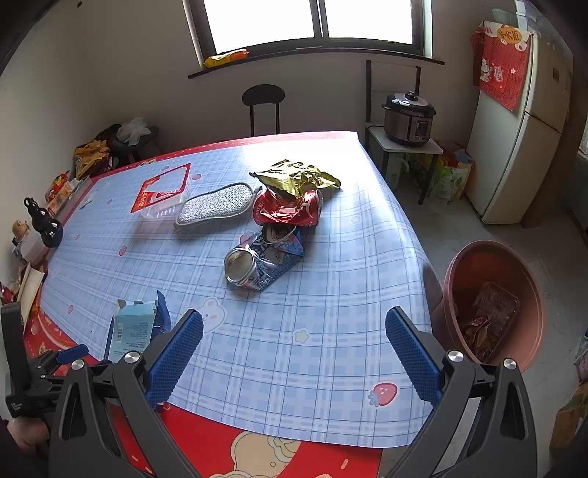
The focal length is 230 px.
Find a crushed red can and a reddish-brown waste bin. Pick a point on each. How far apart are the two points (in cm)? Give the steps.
Crushed red can: at (270, 208), depth: about 33.0 cm
Reddish-brown waste bin: at (482, 261), depth: about 33.2 cm
Difference across the image: about 41.9 cm
Depth difference = 33.2 - 33.0 = 0.2 cm
Total distance = sqrt(difference across the image^2 + depth difference^2) = sqrt(41.9^2 + 0.2^2) = 41.9 cm
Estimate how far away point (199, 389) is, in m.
0.222
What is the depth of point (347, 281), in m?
0.284
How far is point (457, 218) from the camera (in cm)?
123.8
